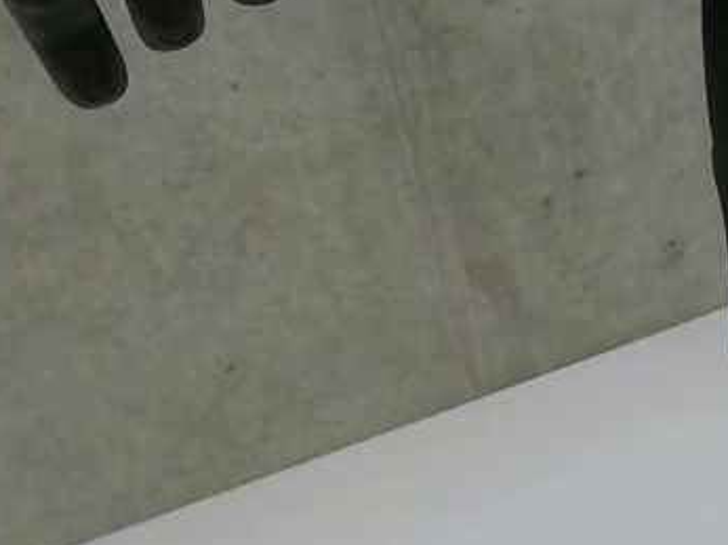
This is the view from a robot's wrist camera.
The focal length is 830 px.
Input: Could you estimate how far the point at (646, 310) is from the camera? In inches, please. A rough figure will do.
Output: 30
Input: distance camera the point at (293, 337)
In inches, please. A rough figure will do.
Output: 28
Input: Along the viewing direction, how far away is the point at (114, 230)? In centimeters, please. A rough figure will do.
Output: 66
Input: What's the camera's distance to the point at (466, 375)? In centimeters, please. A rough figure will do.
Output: 74
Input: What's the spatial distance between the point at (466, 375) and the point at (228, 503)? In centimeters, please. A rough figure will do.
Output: 23
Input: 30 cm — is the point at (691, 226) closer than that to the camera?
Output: No
